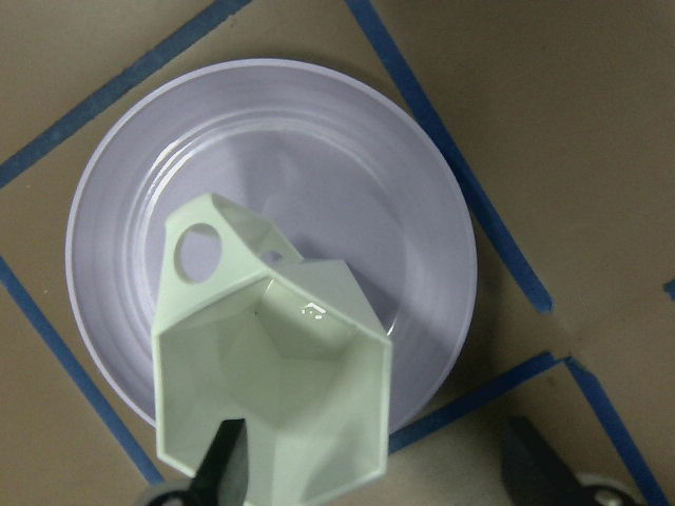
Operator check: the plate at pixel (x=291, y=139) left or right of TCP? Left
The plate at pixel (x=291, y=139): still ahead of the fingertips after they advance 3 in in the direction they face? Yes
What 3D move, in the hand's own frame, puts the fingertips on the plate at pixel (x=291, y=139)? 1.5 in to the left; 4.2 in up; 3.9 in forward
